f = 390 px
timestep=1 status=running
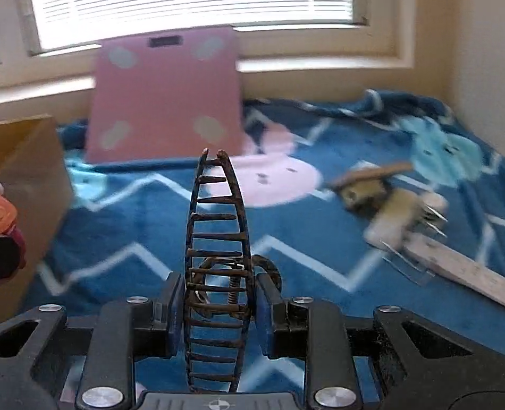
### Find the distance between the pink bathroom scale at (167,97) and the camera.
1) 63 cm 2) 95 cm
1

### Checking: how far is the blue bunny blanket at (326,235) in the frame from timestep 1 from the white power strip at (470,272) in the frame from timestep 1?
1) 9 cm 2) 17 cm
2

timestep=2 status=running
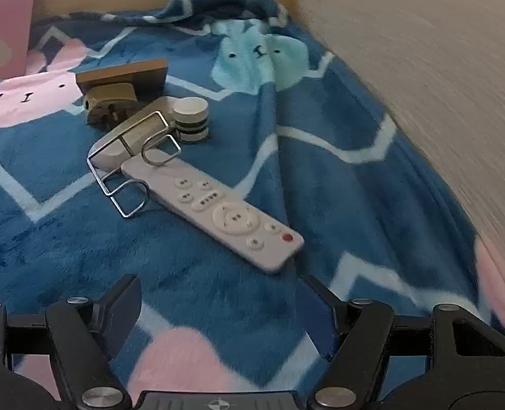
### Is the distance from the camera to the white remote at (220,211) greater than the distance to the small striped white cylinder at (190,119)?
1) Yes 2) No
2

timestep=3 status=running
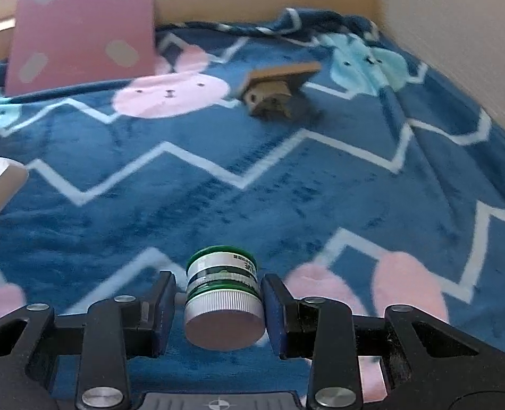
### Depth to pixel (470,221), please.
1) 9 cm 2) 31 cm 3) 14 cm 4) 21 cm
2

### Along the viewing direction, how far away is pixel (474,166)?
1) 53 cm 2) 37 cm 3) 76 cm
2

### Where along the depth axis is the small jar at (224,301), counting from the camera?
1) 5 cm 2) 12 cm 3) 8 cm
2

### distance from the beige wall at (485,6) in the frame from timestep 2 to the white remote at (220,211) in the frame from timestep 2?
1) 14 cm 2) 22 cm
2

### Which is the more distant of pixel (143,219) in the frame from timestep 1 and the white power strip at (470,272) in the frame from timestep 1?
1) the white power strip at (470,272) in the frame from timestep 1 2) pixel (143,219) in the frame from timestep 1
2

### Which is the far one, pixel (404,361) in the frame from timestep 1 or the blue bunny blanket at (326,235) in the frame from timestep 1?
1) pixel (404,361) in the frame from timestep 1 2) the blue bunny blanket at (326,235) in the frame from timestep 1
2

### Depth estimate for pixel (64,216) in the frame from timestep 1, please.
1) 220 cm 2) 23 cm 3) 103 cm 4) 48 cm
4

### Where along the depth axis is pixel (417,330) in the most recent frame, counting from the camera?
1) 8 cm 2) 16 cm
1

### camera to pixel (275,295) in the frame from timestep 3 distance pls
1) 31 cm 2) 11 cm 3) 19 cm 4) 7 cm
2

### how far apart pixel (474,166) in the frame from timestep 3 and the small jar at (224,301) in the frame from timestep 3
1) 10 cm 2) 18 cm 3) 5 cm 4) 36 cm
4

